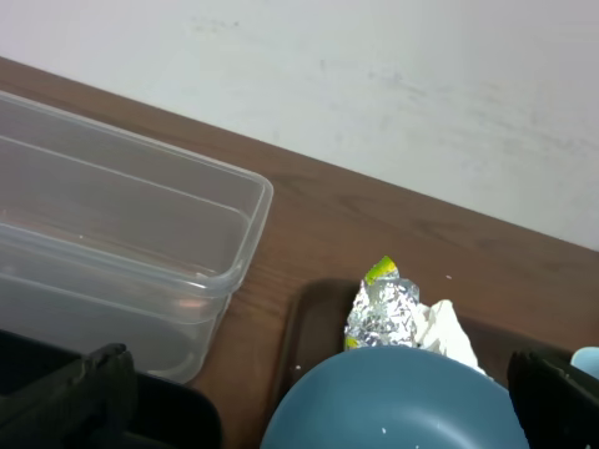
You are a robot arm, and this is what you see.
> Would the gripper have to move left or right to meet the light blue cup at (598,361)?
right
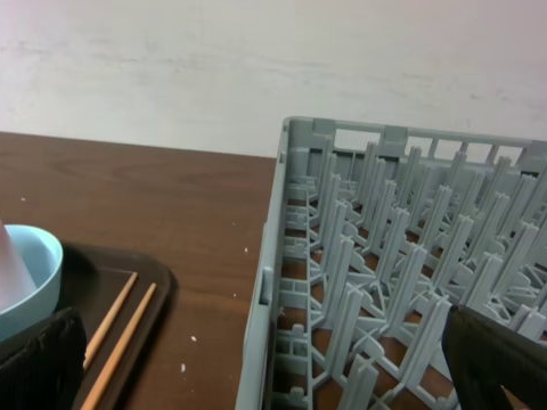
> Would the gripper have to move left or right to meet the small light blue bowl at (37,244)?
left
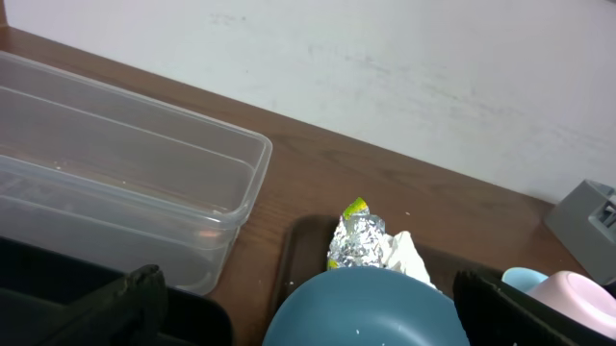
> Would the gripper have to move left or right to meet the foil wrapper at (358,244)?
right
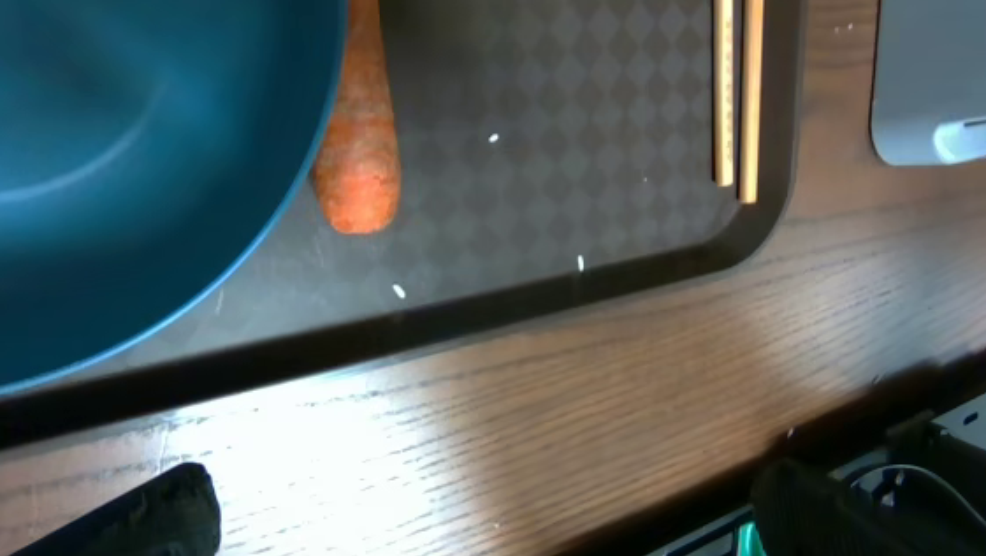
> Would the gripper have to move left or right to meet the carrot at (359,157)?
left
